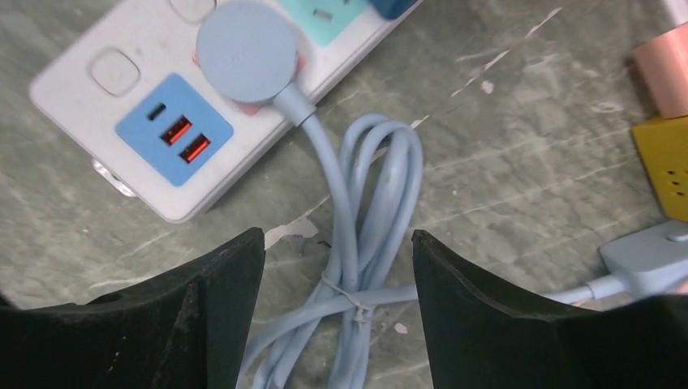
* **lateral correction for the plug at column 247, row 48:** left
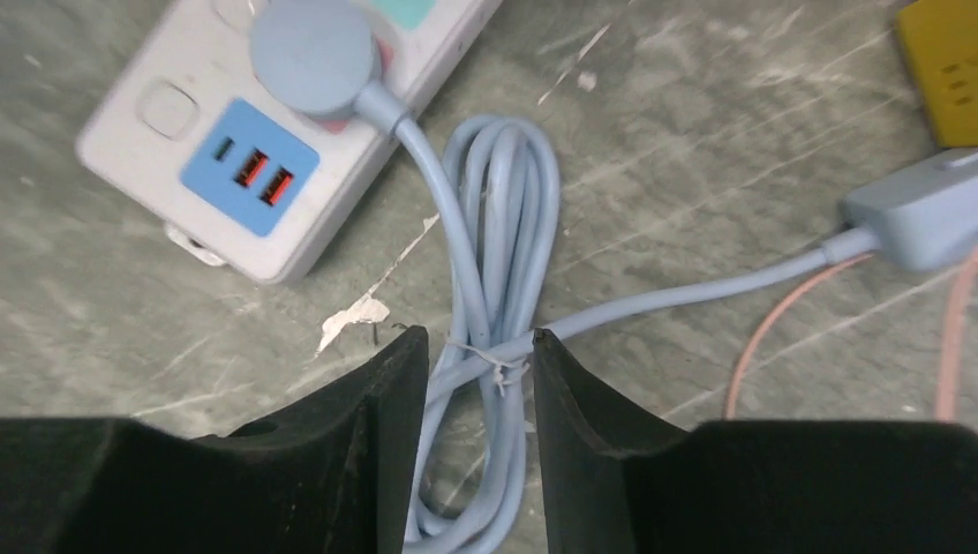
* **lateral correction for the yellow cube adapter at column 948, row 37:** right
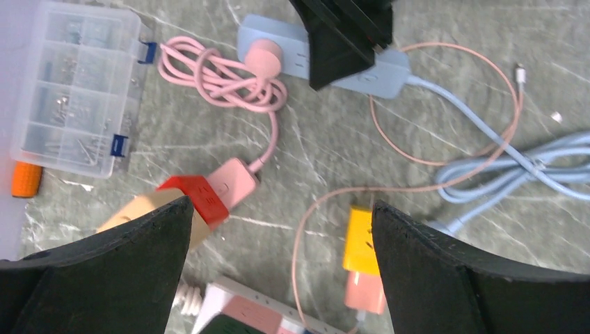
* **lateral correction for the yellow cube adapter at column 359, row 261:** right
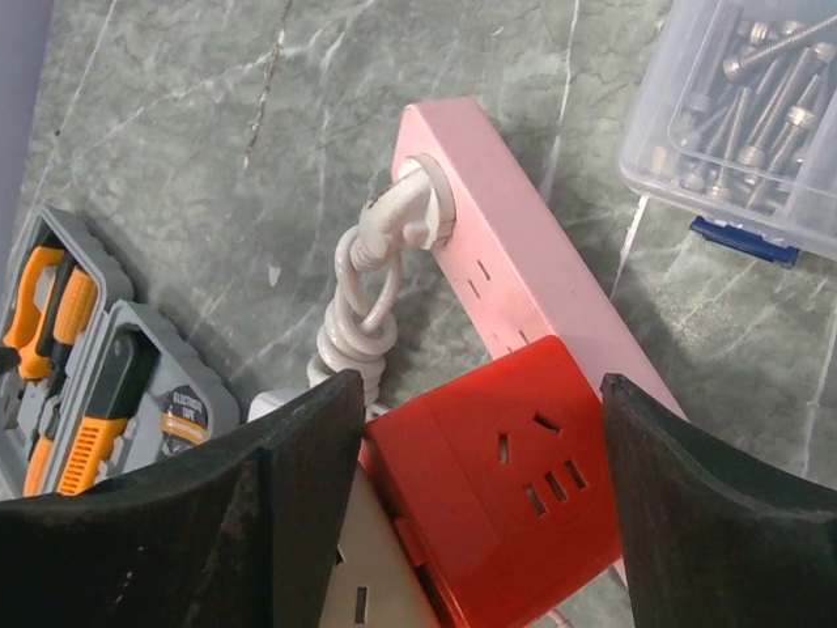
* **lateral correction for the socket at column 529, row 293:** right
